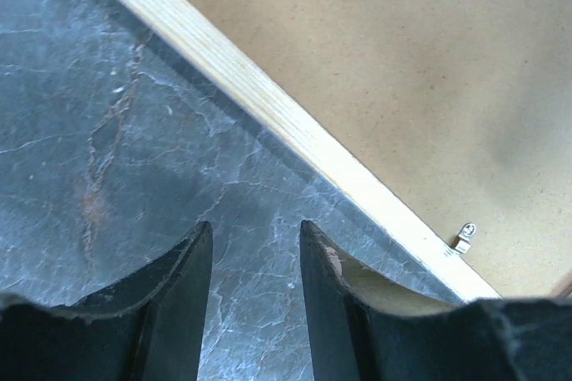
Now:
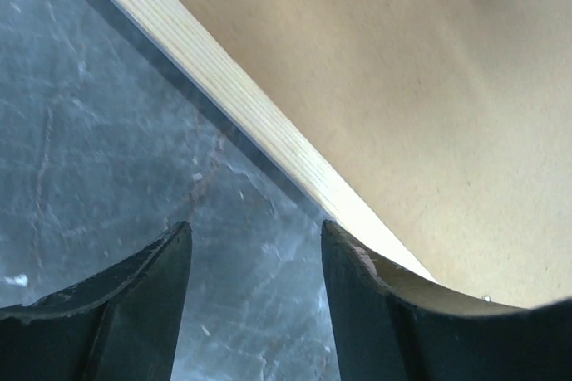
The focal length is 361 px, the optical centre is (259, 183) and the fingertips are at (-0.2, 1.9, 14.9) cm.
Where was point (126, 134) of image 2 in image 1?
[34, 43]
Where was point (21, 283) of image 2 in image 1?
out of view
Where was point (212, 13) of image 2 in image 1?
out of view
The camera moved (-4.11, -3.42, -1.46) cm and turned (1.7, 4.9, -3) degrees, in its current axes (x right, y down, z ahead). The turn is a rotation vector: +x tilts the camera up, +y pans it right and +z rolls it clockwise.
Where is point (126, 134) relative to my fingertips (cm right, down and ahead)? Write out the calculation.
Match in image 1: (34, 43)
Lens distortion: small
Without the rotation = (34, 43) rotated by (-1.7, -4.9, 3) degrees = (0, 34)
Parallax in x = 0 - 126 = -126 px
Pixels from centre = 0 - 259 = -259 px
Depth = (focal length × move right - pixels from centre × move ahead) / parallax = (361 × (-4.11) - (-259) × (-1.46)) / (-126) = (-1483.71 - 378.14) / (-126) = -1861.85 / (-126) = 14.8 cm
Right of the camera = (x - centre x) × depth / focal length = (126 - 259) × 14.8 / 361 = -5.5 cm
Down from the camera = (y - centre y) × depth / focal length = (134 - 183) × 14.8 / 361 = -2.0 cm
Offset = (right, down, depth) - fingertips = (-5.5, -2.0, 14.8) - (-0.2, 1.9, 14.9) = (-5.3, -3.9, -0.1) cm
Between the fingers? no
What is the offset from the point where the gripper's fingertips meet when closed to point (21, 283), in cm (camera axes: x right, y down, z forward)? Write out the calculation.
Match in image 1: out of view, so can't triangulate
Depth by eye ≈ 14.9 cm
Right of the camera ≈ -10.0 cm
Down from the camera ≈ 4.2 cm
Offset = (right, down, depth) - fingertips = (-10.0, 4.2, 14.9) - (-0.2, 1.9, 14.9) = (-9.8, 2.3, 0.0) cm
Between the fingers? no
